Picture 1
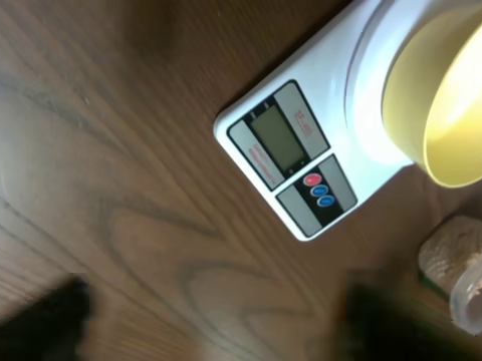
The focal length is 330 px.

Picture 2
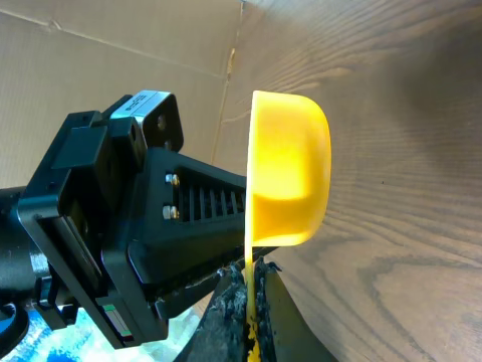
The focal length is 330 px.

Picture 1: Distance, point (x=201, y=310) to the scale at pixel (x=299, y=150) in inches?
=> approx. 6.8 in
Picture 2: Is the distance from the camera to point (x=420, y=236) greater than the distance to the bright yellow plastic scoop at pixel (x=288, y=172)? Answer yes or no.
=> yes
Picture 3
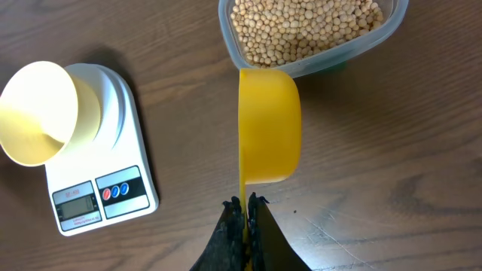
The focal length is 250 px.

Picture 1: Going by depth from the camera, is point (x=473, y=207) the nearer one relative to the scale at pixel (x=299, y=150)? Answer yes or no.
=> no
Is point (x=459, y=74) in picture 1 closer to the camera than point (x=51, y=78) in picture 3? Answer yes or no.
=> yes
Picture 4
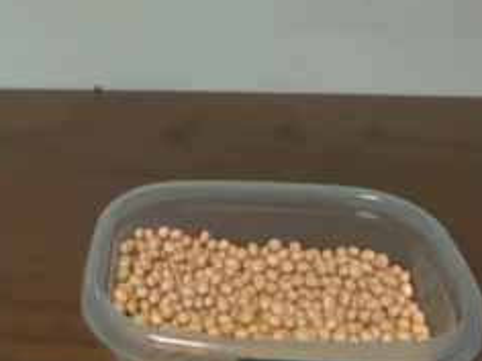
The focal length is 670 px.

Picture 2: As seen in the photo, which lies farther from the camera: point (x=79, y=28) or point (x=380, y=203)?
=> point (x=79, y=28)
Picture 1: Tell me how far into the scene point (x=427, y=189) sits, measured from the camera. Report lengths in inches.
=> approx. 14.8 in
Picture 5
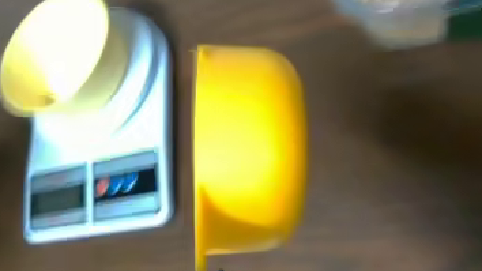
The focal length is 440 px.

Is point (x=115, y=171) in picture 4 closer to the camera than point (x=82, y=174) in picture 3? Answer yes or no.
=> no
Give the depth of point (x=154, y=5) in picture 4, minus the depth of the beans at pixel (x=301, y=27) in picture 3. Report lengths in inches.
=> 13.0 in
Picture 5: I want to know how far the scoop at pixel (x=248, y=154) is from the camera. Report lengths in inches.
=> approx. 3.9 in
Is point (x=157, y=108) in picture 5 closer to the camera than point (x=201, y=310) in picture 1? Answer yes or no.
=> no
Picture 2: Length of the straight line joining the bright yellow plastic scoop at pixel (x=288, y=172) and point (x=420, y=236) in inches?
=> approx. 7.9 in
